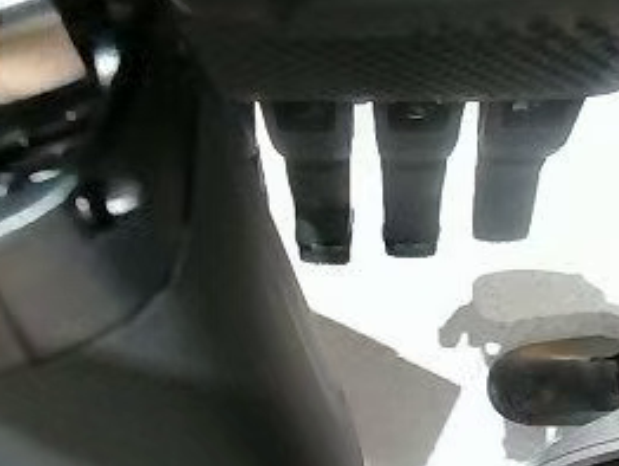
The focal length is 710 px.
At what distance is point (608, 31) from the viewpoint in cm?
6.7

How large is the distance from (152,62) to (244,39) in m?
0.011

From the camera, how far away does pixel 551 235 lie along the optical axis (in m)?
0.619

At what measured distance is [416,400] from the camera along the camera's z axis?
66.5 cm

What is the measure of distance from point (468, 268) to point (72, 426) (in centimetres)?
60.2

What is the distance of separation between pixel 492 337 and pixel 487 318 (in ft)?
0.056

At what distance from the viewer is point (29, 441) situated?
61 millimetres

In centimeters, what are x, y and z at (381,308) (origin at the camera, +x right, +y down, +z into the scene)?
(6.6, 7.1, 67.4)

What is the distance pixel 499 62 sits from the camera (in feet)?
0.230

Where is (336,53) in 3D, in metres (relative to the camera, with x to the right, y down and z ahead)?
(0.002, -0.015, 0.068)

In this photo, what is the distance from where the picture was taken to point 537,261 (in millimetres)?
618

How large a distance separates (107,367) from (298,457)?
0.023 m

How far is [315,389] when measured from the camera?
0.076m

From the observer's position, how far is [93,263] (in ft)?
0.180

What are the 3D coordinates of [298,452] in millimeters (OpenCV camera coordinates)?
(-1, 22, 70)

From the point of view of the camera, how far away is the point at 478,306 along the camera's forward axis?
0.632m
